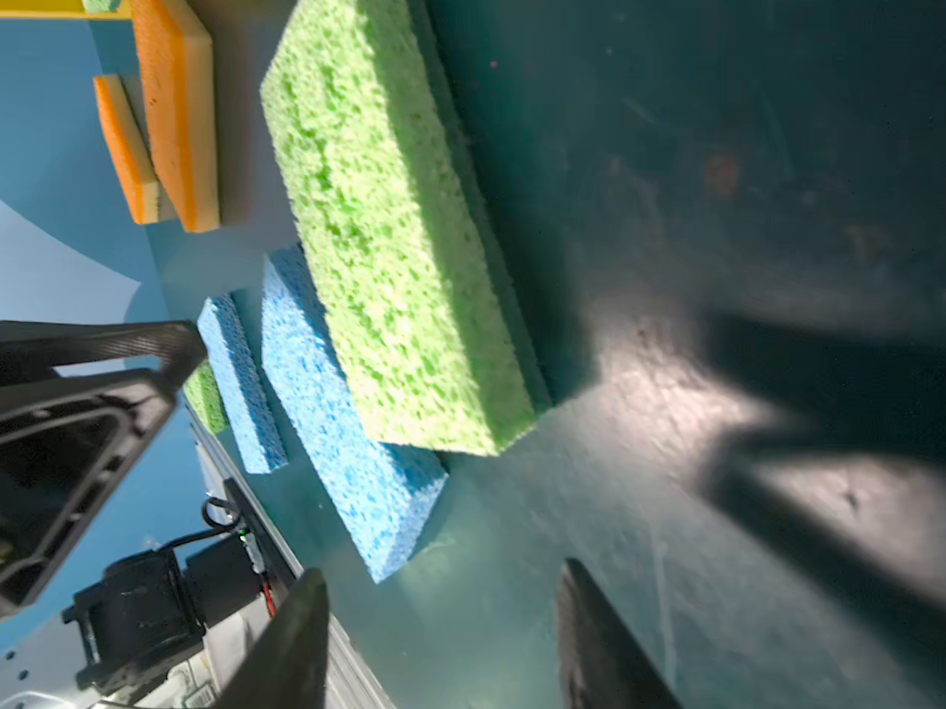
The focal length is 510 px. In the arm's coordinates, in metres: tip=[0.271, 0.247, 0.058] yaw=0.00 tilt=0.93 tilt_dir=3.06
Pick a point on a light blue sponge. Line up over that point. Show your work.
Light blue sponge: pixel (380, 480)
Going straight down, the gripper lands at: (585, 481)
Offset right in the picture: about -0.069 m
Offset up in the picture: about -0.038 m
Picture right, in the arm's axes = (cos(yaw), sin(yaw)) = (cos(0.00), sin(0.00)) = (1.000, 0.000)
Picture up, in the arm's axes = (-sin(yaw), cos(yaw)) = (0.000, 1.000)
Move = offset right * picture right + offset up * picture up = -0.069 * (1.000, 0.000) + (-0.038) * (0.000, 1.000) = (-0.069, -0.038) m
New position = tip + move = (0.271, 0.247) + (-0.069, -0.038) = (0.202, 0.209) m
Length of the move = sqrt((-0.069)^2 + (-0.038)^2) = 0.079 m
Already lined up (within 0.02 m)? 0.079 >= 0.02, so no
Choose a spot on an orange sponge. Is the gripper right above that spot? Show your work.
Orange sponge: pixel (174, 45)
Going straight down, the gripper lands at: (585, 481)
Offset right in the picture: about -0.235 m
Offset up in the picture: about 0.097 m
Picture right, in the arm's axes = (cos(yaw), sin(yaw)) = (cos(0.00), sin(0.00)) = (1.000, 0.000)
Picture up, in the arm's axes = (-sin(yaw), cos(yaw)) = (0.000, 1.000)
Move = offset right * picture right + offset up * picture up = -0.235 * (1.000, 0.000) + 0.097 * (0.000, 1.000) = (-0.235, 0.097) m
New position = tip + move = (0.271, 0.247) + (-0.235, 0.097) = (0.036, 0.344) m
Length of the move = sqrt((-0.235)^2 + 0.097^2) = 0.254 m
Lined up (within 0.02 m)? 0.254 >= 0.02, so no
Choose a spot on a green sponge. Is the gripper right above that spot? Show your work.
Green sponge: pixel (360, 139)
Going straight down, the gripper lands at: (585, 481)
Offset right in the picture: about -0.055 m
Offset up in the picture: about 0.071 m
Picture right, in the arm's axes = (cos(yaw), sin(yaw)) = (cos(0.00), sin(0.00)) = (1.000, 0.000)
Picture up, in the arm's axes = (-sin(yaw), cos(yaw)) = (0.000, 1.000)
Move = offset right * picture right + offset up * picture up = -0.055 * (1.000, 0.000) + 0.071 * (0.000, 1.000) = (-0.055, 0.071) m
New position = tip + move = (0.271, 0.247) + (-0.055, 0.071) = (0.216, 0.318) m
Length of the move = sqrt((-0.055)^2 + 0.071^2) = 0.090 m
Lined up (within 0.02 m)? 0.090 >= 0.02, so no
